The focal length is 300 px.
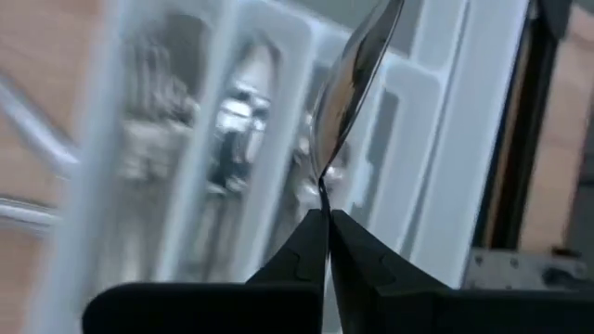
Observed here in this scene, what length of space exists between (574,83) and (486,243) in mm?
228

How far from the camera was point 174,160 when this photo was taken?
0.20m

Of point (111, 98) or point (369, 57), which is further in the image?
point (111, 98)

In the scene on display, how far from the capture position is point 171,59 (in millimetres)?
194

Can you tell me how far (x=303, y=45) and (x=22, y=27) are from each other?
0.593 ft

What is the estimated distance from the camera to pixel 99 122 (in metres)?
0.17

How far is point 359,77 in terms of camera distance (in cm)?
9.4

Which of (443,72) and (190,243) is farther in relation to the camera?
(443,72)

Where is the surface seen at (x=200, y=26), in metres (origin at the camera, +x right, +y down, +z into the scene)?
(-0.066, -0.096, 0.201)

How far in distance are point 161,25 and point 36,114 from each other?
0.10 m

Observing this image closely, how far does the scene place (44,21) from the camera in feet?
0.63

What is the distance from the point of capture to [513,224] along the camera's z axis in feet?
1.09

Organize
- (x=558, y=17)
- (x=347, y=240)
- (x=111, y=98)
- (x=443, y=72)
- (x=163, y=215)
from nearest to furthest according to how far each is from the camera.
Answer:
(x=347, y=240) < (x=111, y=98) < (x=163, y=215) < (x=443, y=72) < (x=558, y=17)

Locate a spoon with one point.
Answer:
(357,64)

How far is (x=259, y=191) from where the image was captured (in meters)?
0.22

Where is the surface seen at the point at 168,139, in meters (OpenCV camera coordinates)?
(-0.089, -0.020, 0.204)

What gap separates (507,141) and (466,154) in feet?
0.32

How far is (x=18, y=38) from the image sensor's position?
19.0 cm
